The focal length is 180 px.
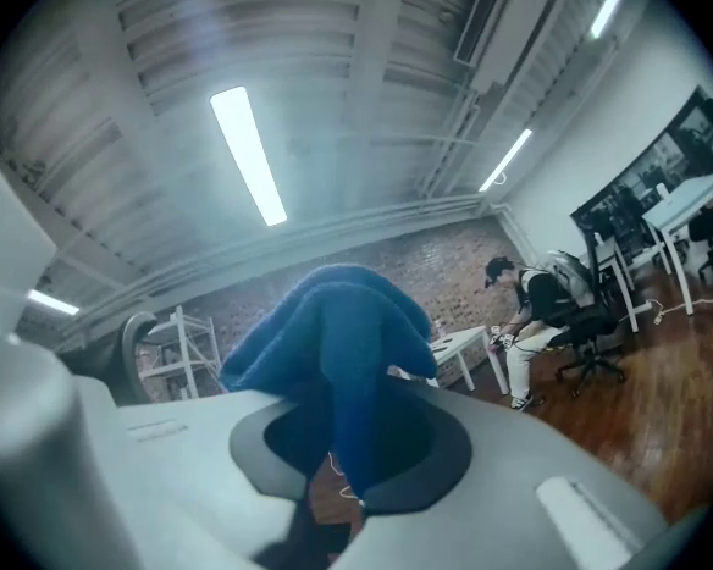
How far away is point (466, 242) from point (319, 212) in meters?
2.508

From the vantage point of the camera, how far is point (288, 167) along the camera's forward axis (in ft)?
5.425

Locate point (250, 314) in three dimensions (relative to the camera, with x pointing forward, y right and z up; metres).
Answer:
(2.053, -1.289, -0.360)

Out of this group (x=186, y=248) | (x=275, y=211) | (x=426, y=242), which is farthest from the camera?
(x=426, y=242)

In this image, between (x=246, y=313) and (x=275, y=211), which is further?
(x=246, y=313)

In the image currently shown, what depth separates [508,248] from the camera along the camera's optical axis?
3.050 m

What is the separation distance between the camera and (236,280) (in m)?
2.147

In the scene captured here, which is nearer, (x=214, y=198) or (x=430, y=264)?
(x=214, y=198)

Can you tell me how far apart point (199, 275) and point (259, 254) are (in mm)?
918

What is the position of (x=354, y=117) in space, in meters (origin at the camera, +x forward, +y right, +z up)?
(1.249, -0.013, 1.429)

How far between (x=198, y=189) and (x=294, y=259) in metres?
1.371

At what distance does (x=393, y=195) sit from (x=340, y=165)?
3.531ft

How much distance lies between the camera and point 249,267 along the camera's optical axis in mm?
2218

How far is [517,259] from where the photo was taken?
299.5 cm

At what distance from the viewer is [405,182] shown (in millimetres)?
2425

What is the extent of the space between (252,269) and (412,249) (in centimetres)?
227.4

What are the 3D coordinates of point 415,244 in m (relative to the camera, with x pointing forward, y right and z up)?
(2.719, 0.909, 0.619)

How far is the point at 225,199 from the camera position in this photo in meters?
1.629

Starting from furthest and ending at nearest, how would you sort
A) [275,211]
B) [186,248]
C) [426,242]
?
[426,242] > [186,248] > [275,211]

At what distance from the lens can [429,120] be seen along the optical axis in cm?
155.6

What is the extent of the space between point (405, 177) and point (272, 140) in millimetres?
1779

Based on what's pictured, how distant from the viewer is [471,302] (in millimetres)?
2517

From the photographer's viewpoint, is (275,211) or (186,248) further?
(186,248)
